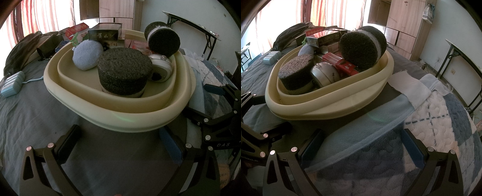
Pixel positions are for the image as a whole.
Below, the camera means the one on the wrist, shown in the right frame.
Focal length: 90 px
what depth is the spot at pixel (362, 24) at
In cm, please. Its depth is about 173.7 cm.
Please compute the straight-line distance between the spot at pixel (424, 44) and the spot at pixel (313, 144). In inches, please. It comes to 84.4 in.
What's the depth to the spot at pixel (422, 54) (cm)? It's 139.3 cm away.
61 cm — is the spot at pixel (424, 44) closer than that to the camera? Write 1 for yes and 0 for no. 0
